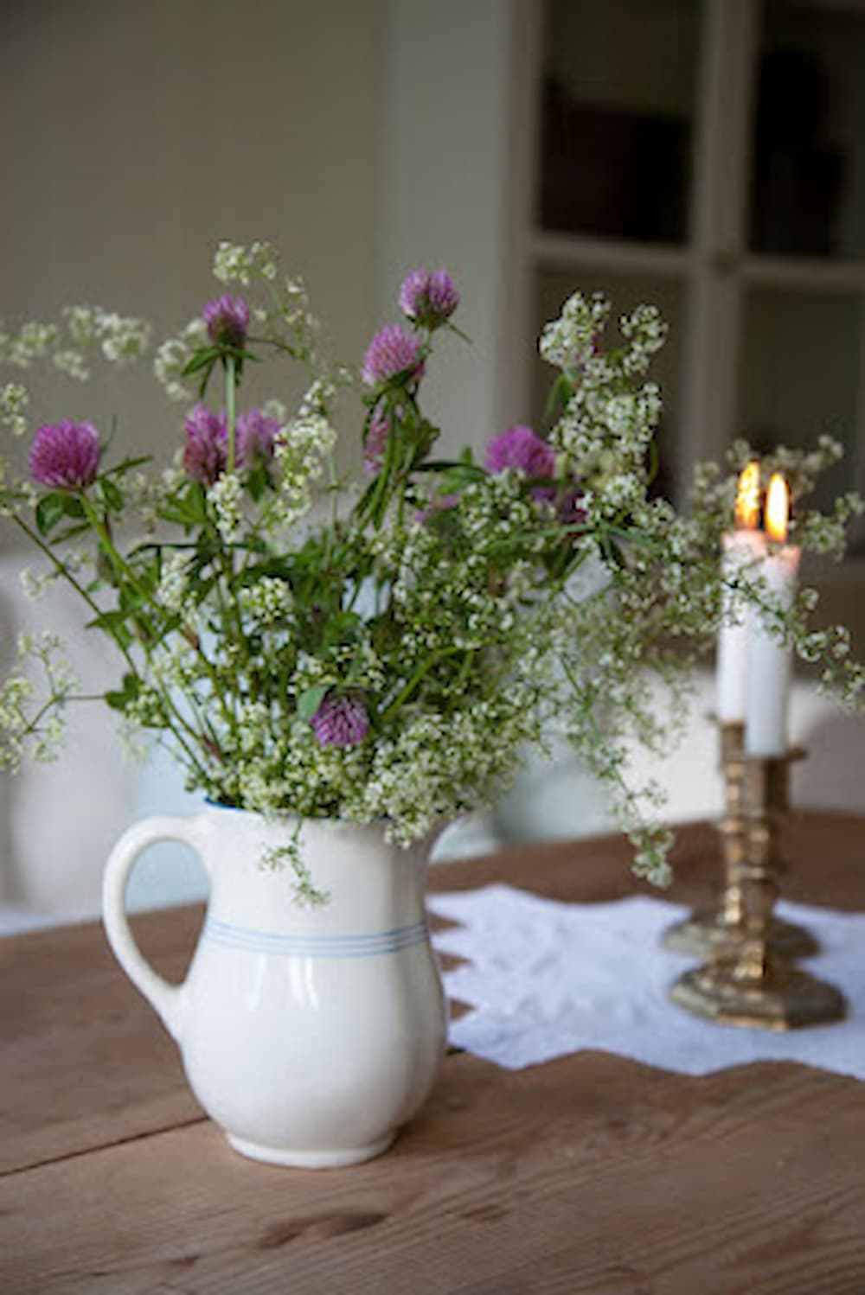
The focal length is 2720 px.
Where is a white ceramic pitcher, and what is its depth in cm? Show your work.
Pixel: (297, 985)
Endpoints: (216, 807), (369, 1157)
Size in the image = √((369 − 216)² + (1157 − 807)²) = 382 px
Real size ≈ 15.2 cm
Depth = focal length × real size / size in the image = 2720 × 15.2 / 382 = 108.2 cm
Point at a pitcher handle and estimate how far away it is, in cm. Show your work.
Pixel: (118, 915)
Endpoints: (146, 819), (169, 1034)
Size in the image = √((169 − 146)² + (1034 − 819)²) = 216 px
Real size ≈ 8.8 cm
Depth = focal length × real size / size in the image = 2720 × 8.8 / 216 = 110.8 cm
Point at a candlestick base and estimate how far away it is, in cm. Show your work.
Pixel: (758, 996)
Endpoints: (671, 988), (846, 1005)
Size in the image = √((846 − 671)² + (1005 − 988)²) = 176 px
Real size ≈ 8.4 cm
Depth = focal length × real size / size in the image = 2720 × 8.4 / 176 = 129.8 cm
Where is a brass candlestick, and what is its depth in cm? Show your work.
Pixel: (754, 954)
Endpoints: (756, 1024), (764, 758)
Size in the image = √((764 − 756)² + (1024 − 758)²) = 266 px
Real size ≈ 12.9 cm
Depth = focal length × real size / size in the image = 2720 × 12.9 / 266 = 131.9 cm
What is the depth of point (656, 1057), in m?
1.234
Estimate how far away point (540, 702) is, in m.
1.086
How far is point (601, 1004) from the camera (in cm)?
131.1
